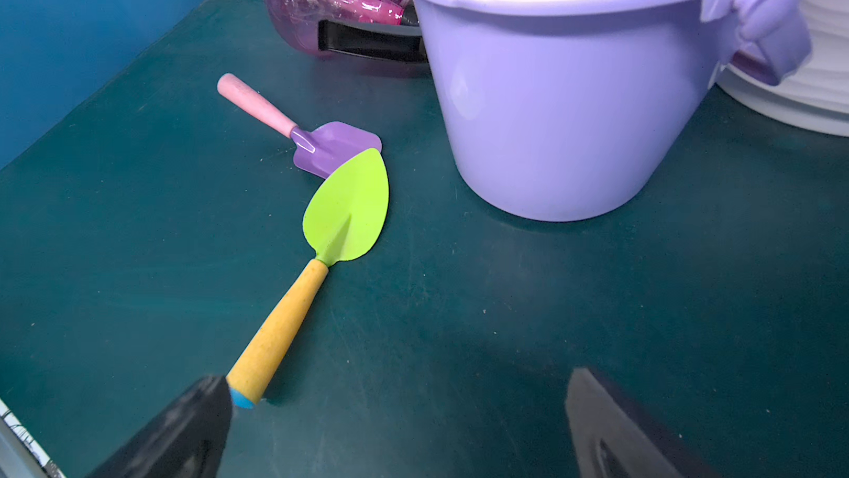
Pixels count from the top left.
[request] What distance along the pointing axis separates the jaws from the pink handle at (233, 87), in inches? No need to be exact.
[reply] roughly 13 in
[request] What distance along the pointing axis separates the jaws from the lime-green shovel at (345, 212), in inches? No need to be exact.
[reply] roughly 9 in
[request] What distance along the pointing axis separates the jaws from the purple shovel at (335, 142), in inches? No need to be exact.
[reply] roughly 12 in
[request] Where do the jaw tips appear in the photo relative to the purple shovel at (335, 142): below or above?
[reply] below
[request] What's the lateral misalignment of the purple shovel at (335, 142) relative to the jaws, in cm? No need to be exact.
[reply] left: 6 cm
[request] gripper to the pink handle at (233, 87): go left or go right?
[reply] left
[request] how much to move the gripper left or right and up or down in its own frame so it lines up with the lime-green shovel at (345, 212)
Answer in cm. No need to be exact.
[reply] left: 4 cm / down: 6 cm
